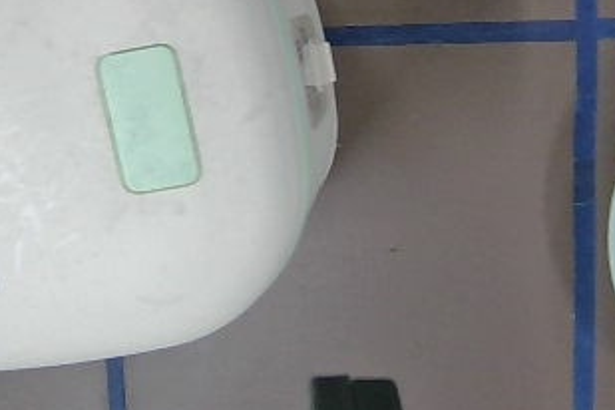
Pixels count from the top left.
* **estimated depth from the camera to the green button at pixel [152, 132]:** 0.290 m
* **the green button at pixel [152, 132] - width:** 0.025 m
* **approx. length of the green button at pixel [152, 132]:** 0.044 m
